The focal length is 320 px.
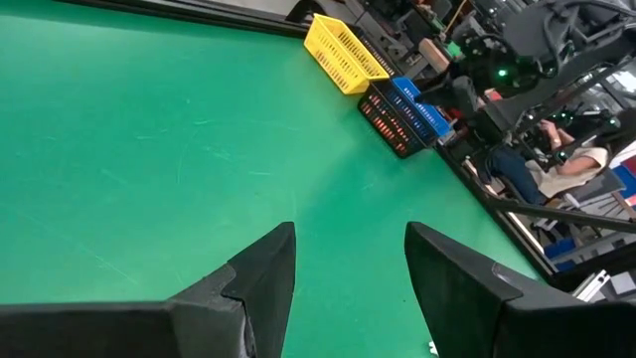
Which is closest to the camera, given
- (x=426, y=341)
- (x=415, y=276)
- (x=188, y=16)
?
(x=415, y=276)

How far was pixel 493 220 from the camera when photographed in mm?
746

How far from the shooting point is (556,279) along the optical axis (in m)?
0.707

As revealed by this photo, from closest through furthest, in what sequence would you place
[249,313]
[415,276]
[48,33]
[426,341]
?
[249,313] → [415,276] → [48,33] → [426,341]

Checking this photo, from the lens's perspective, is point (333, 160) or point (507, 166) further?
point (507, 166)

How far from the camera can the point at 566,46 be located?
414mm

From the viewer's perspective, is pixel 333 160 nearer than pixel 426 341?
No

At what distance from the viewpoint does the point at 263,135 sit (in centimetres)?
37.8

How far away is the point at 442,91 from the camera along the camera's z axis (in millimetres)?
484

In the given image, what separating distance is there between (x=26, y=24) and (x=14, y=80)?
6.7cm

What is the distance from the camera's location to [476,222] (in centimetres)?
66.6

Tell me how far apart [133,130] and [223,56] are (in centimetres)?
19.9

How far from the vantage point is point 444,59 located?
6.103 feet

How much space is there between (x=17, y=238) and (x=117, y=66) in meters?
0.184

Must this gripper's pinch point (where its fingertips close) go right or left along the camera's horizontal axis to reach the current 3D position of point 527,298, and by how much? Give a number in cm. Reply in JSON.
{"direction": "right", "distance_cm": 2.7}

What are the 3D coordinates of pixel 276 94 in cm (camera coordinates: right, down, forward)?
(-6.3, -12.3, 45.2)

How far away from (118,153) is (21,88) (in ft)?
0.247

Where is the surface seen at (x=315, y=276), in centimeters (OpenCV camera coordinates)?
(-0.6, 8.8, 30.1)

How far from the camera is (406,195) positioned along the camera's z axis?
53.2cm

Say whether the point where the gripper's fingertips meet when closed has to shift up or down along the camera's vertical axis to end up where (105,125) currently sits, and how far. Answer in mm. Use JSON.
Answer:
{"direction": "up", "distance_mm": 64}

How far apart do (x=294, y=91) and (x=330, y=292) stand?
0.311 m

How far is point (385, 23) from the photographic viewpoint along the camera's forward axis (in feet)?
12.519

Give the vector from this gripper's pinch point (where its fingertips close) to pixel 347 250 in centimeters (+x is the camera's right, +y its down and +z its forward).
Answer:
(1.8, 5.5, 24.5)

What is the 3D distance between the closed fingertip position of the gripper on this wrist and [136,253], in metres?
0.168

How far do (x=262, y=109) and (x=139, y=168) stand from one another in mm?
190

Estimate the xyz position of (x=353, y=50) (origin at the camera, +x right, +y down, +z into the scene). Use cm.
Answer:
(6.5, -27.2, 66.2)

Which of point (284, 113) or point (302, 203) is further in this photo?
point (284, 113)
